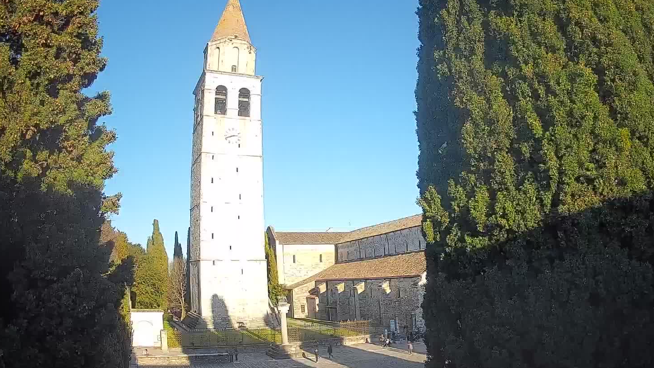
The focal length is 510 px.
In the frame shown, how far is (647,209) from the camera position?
5884 millimetres

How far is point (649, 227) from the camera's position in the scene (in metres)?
5.81

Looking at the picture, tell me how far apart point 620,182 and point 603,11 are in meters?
2.27

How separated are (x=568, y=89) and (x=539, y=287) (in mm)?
2519

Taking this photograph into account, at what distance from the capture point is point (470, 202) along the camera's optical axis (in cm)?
689

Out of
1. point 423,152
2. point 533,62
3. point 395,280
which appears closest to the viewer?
point 533,62

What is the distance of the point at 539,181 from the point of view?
6349 mm

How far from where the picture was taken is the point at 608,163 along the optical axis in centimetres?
600

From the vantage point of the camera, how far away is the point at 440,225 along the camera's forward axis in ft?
24.6

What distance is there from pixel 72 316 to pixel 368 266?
3843 centimetres

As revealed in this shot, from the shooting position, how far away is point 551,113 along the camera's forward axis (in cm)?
627

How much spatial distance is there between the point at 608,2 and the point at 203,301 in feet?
115

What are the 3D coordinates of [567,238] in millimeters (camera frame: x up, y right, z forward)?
(-663, 2947, 6036)

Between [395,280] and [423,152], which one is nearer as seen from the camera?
[423,152]

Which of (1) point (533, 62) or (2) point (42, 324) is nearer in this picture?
(2) point (42, 324)

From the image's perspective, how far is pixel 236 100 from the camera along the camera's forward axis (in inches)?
1605

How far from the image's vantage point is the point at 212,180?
39.3 metres

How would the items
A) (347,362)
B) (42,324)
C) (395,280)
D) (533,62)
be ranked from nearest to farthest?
(42,324), (533,62), (347,362), (395,280)

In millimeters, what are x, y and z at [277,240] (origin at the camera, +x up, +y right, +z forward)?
(-5742, -4956, 52246)

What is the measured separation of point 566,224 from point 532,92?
1786 mm

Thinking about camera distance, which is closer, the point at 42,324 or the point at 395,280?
the point at 42,324

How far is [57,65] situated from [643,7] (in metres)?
7.81

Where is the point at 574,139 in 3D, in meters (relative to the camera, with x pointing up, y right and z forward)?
(0.55, 3.07, 6.12)
